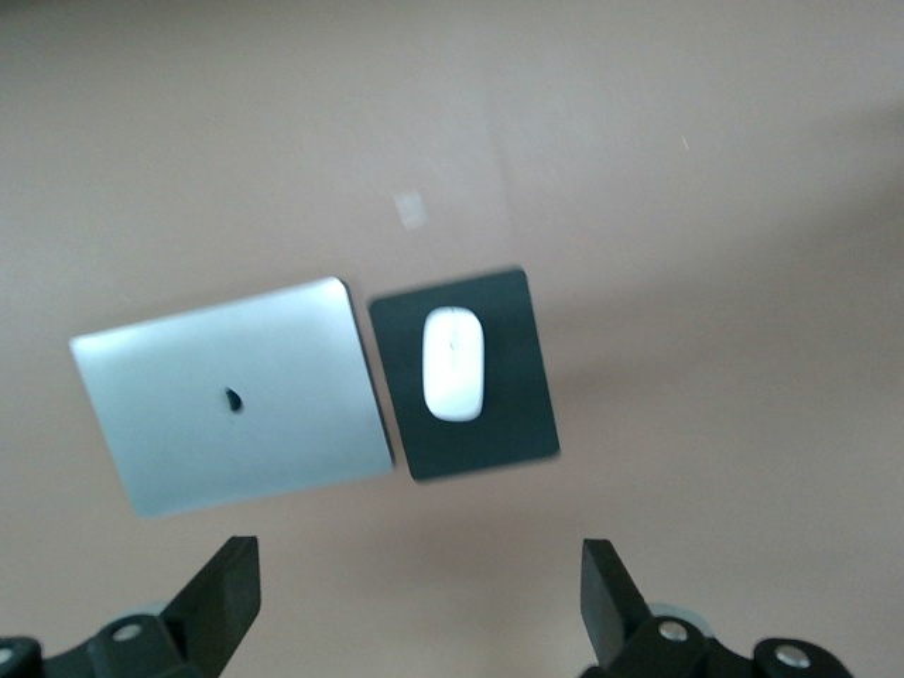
check: width of the white mouse at [454, 332] < 100 millimetres? True or false?

True

length the white mouse at [454, 332] please
Tell me briefly.

Around 118 millimetres long.

